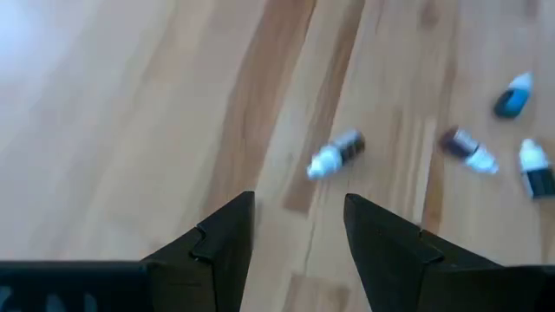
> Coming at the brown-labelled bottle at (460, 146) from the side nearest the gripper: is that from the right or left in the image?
left
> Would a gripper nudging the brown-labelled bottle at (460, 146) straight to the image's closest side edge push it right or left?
right
